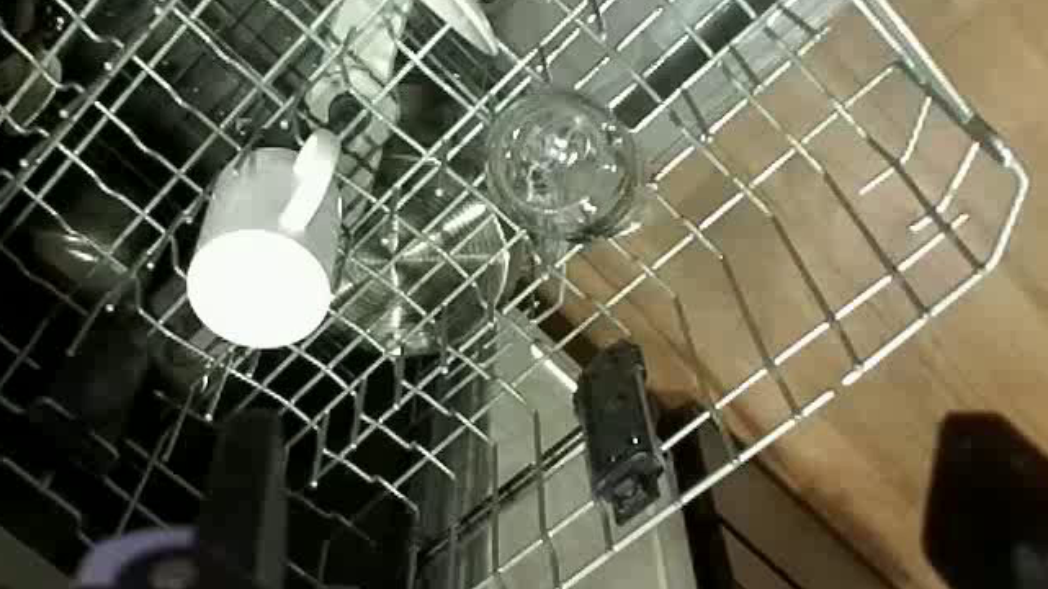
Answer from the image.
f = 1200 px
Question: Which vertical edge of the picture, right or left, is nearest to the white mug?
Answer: left

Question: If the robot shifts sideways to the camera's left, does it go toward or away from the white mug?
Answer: toward

